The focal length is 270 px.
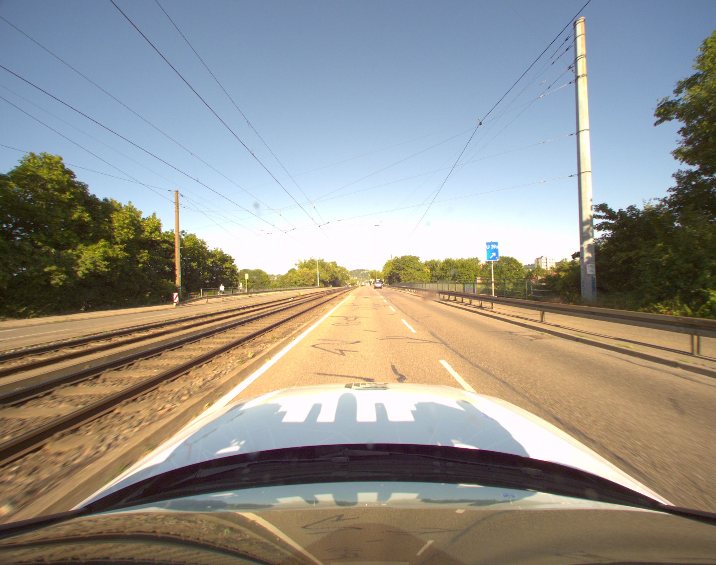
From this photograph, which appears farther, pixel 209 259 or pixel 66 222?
pixel 209 259

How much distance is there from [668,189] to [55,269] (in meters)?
31.1

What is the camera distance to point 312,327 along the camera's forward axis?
9.33m

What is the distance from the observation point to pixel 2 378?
14.6 feet

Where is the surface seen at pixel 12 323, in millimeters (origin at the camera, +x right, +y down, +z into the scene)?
(-19583, 2330, 14961)

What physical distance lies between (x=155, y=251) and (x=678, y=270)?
39.4 m

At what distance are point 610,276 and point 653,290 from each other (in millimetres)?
3798

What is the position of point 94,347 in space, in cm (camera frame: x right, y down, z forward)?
(-704, 173, 703)

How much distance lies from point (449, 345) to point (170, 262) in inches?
1276

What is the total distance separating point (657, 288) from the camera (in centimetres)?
883

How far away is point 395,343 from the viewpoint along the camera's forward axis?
682 centimetres

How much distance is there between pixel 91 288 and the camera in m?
20.0

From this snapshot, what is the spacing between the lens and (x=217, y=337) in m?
7.83

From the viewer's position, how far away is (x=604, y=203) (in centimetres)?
1346

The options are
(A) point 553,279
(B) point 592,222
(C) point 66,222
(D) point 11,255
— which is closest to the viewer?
(B) point 592,222

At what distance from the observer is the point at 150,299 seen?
2534 centimetres

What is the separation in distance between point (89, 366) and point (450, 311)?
12439 mm

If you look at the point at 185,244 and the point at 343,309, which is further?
the point at 185,244

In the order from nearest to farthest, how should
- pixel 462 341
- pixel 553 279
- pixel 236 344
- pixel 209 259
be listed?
pixel 236 344, pixel 462 341, pixel 553 279, pixel 209 259

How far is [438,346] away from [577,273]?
10700 millimetres

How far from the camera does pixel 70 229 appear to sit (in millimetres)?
21779

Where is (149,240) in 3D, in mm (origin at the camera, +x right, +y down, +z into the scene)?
(-21890, -4109, 27408)

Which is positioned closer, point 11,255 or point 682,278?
point 682,278
